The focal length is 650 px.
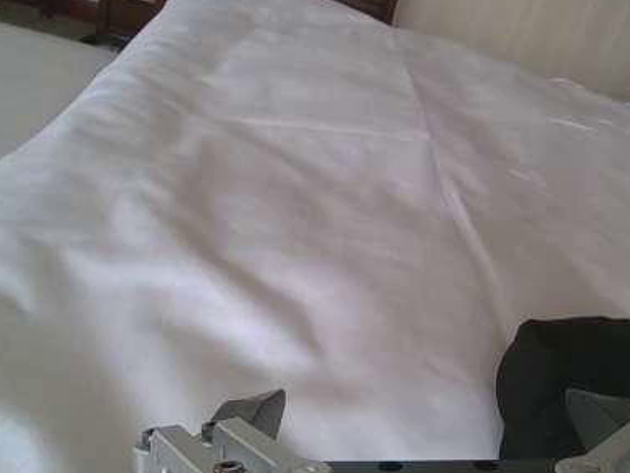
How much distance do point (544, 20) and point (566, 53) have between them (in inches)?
8.36

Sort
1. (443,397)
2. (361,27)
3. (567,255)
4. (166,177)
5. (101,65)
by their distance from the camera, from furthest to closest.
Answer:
1. (101,65)
2. (361,27)
3. (567,255)
4. (166,177)
5. (443,397)

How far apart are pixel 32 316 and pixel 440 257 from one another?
0.715 feet

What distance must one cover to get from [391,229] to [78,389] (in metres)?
0.222

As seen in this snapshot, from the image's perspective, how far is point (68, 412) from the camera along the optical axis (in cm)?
23.3

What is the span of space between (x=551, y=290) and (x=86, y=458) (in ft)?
0.921

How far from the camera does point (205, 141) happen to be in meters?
0.498

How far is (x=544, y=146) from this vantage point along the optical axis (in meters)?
0.710

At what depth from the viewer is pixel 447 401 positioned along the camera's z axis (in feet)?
0.897

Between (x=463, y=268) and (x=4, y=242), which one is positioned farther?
(x=463, y=268)

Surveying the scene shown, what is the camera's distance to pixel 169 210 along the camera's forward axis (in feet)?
1.211

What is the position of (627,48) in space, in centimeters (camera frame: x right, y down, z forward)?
(161.7, -97.5, 323.6)

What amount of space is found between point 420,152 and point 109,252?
0.306 m

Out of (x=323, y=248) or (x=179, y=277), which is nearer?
(x=179, y=277)

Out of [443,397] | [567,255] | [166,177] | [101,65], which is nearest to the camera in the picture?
[443,397]

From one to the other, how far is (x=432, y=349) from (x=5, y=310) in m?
0.181

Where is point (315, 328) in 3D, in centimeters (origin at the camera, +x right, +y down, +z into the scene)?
(0.1, 4.2, 30.0)

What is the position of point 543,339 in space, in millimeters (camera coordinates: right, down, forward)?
(104, 47, 286)

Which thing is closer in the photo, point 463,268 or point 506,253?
point 463,268

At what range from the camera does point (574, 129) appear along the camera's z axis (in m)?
0.819

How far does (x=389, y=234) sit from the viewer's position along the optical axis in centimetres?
40.3

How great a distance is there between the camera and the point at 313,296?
0.321 m

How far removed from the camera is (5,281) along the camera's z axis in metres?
0.289
